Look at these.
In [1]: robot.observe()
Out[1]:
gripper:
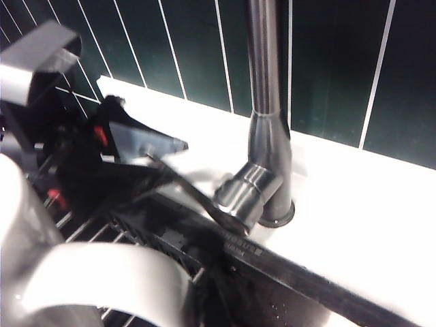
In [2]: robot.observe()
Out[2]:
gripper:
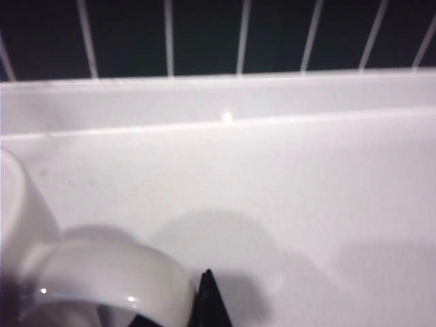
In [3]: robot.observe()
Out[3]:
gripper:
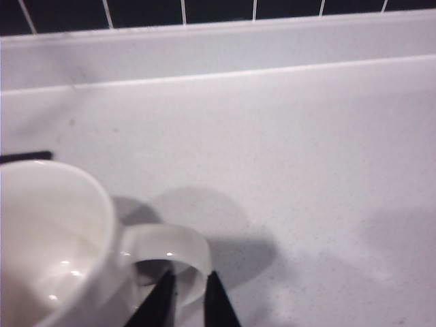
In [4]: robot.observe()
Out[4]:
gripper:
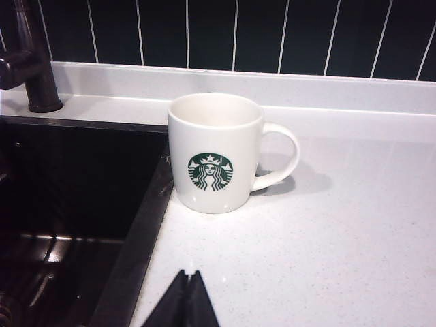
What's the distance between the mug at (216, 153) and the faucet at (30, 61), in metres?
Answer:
It comes to 0.348 meters.
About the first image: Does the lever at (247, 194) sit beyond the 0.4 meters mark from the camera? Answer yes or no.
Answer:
No
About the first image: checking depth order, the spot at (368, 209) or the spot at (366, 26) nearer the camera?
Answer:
The closer one is the spot at (366, 26).
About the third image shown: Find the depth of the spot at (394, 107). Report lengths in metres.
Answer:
Its depth is about 0.332 meters.
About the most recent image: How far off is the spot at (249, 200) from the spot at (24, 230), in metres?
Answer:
Roughly 0.409 meters in a straight line.
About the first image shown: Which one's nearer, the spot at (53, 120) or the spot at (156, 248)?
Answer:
The spot at (53, 120) is nearer.
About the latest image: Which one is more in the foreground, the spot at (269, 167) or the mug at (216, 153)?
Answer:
The mug at (216, 153), I think.
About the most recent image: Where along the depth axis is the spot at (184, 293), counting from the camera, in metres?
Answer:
0.093 meters.
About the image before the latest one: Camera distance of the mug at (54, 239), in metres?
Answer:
Approximately 0.178 meters.
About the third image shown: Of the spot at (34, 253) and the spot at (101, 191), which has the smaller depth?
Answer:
The closer one is the spot at (101, 191).
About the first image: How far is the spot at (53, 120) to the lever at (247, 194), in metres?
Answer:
Just about 0.172 meters.
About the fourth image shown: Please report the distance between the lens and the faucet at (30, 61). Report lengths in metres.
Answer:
Approximately 0.437 meters.
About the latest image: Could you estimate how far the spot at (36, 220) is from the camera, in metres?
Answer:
Depth: 0.501 meters.
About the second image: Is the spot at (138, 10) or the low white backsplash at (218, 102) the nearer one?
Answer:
The spot at (138, 10) is closer.
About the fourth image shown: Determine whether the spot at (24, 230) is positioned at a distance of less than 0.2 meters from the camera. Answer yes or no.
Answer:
No
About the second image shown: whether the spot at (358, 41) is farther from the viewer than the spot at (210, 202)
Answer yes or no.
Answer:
Yes
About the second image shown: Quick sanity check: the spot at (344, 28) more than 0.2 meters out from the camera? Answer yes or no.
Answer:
Yes
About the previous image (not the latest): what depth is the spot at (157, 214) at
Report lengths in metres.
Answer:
Looks like 0.237 meters.
